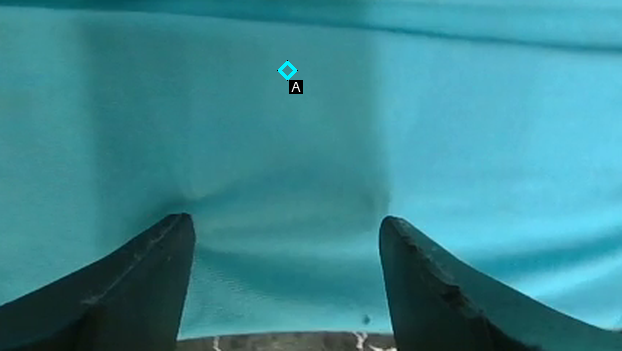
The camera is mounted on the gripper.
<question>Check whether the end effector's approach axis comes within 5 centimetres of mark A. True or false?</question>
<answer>True.</answer>
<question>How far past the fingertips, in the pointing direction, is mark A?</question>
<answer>2.7 centimetres.</answer>
